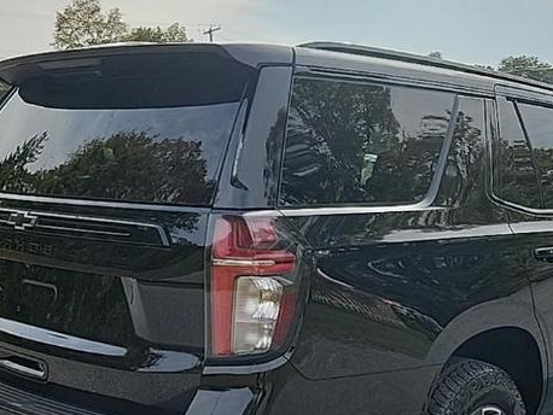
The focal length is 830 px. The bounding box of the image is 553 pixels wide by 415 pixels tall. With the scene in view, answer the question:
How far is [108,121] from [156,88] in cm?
21

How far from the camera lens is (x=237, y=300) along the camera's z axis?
228 cm

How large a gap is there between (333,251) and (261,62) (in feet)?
1.99

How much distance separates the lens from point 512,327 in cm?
309

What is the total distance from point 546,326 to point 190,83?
175 cm

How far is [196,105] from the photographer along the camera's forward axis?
2580 mm

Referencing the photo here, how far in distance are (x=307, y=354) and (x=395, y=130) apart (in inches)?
36.3

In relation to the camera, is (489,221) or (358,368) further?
(489,221)

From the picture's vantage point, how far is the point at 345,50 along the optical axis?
2975 mm

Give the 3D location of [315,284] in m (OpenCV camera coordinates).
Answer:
(0.11, 0.22, 2.37)

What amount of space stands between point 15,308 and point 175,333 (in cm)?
74

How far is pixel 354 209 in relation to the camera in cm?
258

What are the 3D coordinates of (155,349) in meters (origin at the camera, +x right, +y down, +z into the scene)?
(-0.35, 0.41, 2.39)

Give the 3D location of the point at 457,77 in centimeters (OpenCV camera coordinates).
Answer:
(70, -50, 319)

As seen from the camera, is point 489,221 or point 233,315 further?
point 489,221

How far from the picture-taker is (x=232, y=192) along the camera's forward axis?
235 cm

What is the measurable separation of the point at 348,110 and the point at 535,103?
4.23ft

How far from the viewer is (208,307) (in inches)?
89.8

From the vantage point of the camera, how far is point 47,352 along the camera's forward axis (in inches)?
104

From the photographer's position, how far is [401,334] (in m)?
2.59

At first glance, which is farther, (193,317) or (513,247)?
(513,247)
